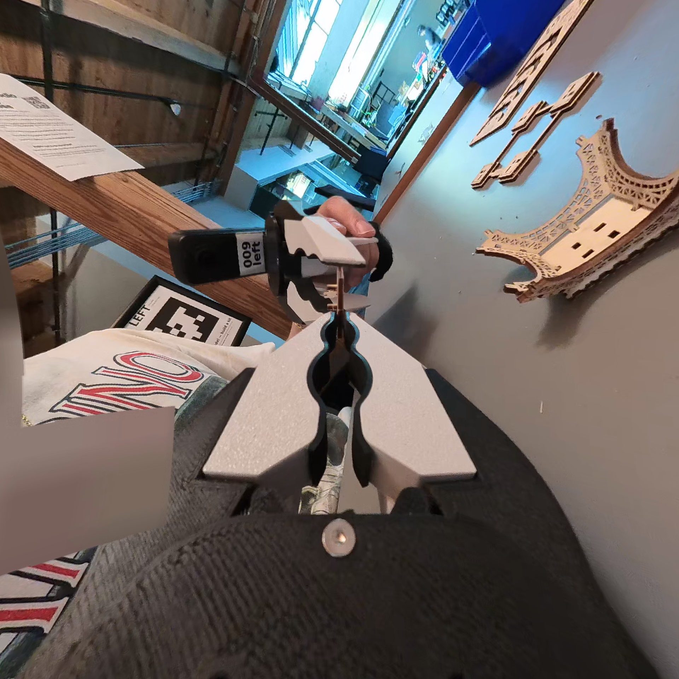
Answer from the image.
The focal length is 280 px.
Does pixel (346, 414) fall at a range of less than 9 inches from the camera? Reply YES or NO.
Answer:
NO.
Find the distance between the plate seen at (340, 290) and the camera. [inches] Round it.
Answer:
6 inches.
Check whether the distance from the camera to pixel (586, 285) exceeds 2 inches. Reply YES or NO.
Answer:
YES.
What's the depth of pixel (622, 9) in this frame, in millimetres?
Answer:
236 millimetres.
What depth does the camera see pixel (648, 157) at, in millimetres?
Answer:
137 millimetres.
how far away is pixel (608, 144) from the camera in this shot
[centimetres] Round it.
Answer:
13 centimetres.
